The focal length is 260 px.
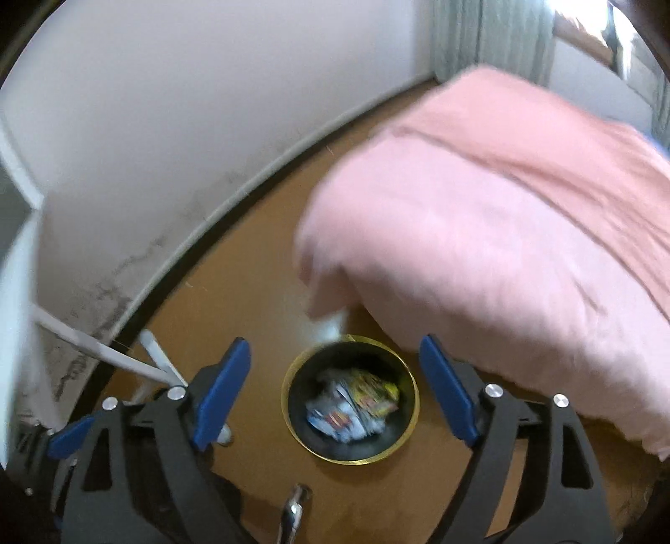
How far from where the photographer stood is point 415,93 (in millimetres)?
1760

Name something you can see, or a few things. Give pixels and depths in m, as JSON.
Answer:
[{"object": "pink blanket", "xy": [503, 234], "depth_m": 0.373}, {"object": "dark skirting board", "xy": [189, 247], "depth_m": 0.858}]

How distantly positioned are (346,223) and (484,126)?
1.966 feet

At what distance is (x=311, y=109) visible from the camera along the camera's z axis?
103.0 centimetres

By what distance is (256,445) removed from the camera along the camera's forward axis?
57.8 cm

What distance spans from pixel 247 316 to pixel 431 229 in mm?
641

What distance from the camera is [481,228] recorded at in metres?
0.380

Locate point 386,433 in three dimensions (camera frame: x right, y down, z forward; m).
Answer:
(0.118, 0.373, 0.515)

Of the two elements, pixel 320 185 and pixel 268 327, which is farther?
pixel 320 185

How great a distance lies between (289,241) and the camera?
0.950 metres

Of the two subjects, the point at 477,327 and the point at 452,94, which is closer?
the point at 477,327

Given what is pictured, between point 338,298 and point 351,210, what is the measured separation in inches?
6.78

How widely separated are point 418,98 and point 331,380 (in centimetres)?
220.2

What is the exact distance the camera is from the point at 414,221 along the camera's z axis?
1.232 feet

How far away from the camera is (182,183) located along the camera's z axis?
71.3 cm

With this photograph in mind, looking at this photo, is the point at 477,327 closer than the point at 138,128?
Yes

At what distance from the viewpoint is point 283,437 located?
0.591 metres

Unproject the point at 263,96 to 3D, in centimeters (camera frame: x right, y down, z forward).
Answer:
(-27.9, -68.5, 78.0)
